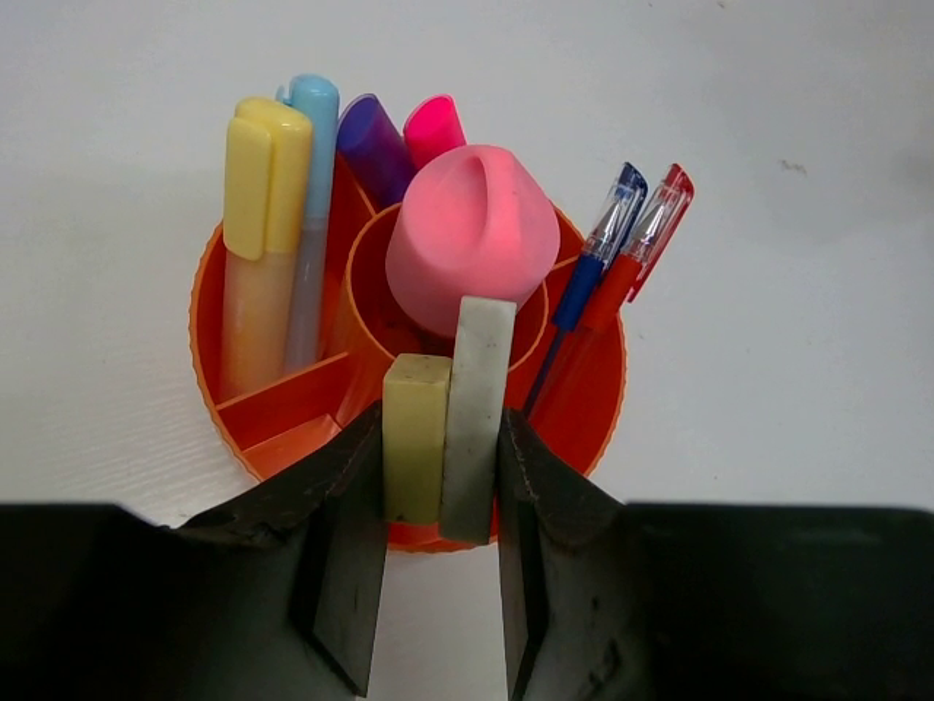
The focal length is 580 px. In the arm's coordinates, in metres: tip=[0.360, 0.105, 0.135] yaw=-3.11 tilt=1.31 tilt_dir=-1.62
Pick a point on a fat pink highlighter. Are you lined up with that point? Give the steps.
Fat pink highlighter: at (475, 234)
Spot straight below the gripper: (443, 419)
Error right in the image: about -0.002 m
Error up in the image: about 0.035 m
Image right, in the arm's axes = (cos(yaw), sin(yaw)) = (cos(-3.11), sin(-3.11)) = (-1.000, -0.032)
Image up, in the arm's axes = (-sin(yaw), cos(yaw)) = (0.032, -1.000)
Move = error right * image right + error up * image up = -0.002 * (-1.000, -0.032) + 0.035 * (0.032, -1.000) = (0.003, -0.035) m
Goal = tip + move = (0.360, 0.105) + (0.003, -0.035) = (0.363, 0.070) m
Length of the move = sqrt(0.003^2 + (-0.035)^2) = 0.035 m
Lined up (within 0.02 m)? 0.035 >= 0.02, so no
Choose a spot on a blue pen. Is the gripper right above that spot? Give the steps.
Blue pen: at (628, 193)
Spot straight below the gripper: (443, 419)
Error right in the image: about 0.069 m
Error up in the image: about 0.096 m
Image right, in the arm's axes = (cos(yaw), sin(yaw)) = (cos(-3.11), sin(-3.11)) = (-1.000, -0.032)
Image up, in the arm's axes = (-sin(yaw), cos(yaw)) = (0.032, -1.000)
Move = error right * image right + error up * image up = 0.069 * (-1.000, -0.032) + 0.096 * (0.032, -1.000) = (-0.066, -0.098) m
Goal = tip + move = (0.360, 0.105) + (-0.066, -0.098) = (0.294, 0.007) m
Length of the move = sqrt((-0.066)^2 + (-0.098)^2) = 0.118 m
Lined up (within 0.02 m)? 0.118 >= 0.02, so no
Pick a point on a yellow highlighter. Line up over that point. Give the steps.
Yellow highlighter: at (267, 132)
Spot straight below the gripper: (443, 419)
Error right in the image: about -0.055 m
Error up in the image: about 0.074 m
Image right, in the arm's axes = (cos(yaw), sin(yaw)) = (cos(-3.11), sin(-3.11)) = (-1.000, -0.032)
Image up, in the arm's axes = (-sin(yaw), cos(yaw)) = (0.032, -1.000)
Move = error right * image right + error up * image up = -0.055 * (-1.000, -0.032) + 0.074 * (0.032, -1.000) = (0.057, -0.072) m
Goal = tip + move = (0.360, 0.105) + (0.057, -0.072) = (0.417, 0.033) m
Length of the move = sqrt(0.057^2 + (-0.072)^2) = 0.092 m
Lined up before moving (within 0.02 m)? 0.092 >= 0.02, so no
